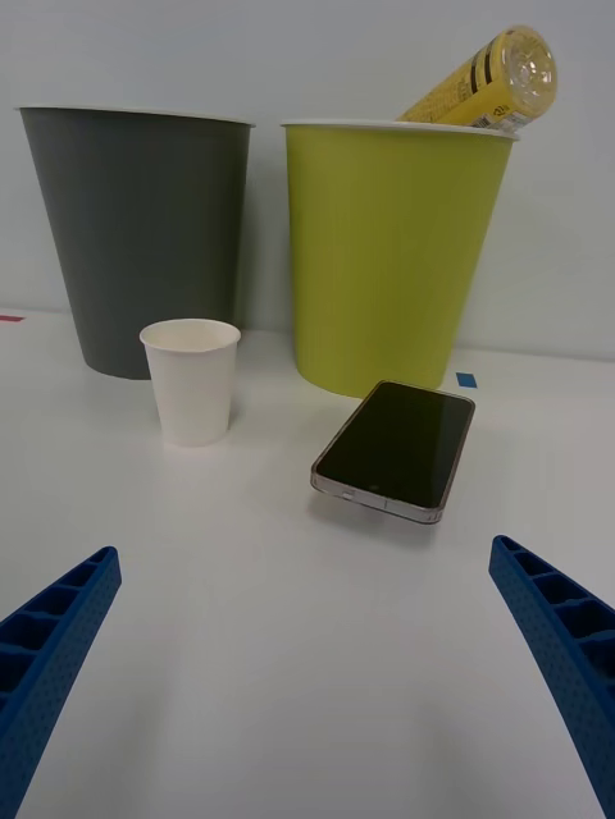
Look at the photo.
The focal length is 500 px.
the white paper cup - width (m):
0.06
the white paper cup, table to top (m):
0.08
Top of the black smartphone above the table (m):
0.04
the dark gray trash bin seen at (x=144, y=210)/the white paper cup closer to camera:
white paper cup
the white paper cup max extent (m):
0.10
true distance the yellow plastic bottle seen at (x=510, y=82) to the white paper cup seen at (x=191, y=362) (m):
0.29
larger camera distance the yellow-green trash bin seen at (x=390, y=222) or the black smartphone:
yellow-green trash bin
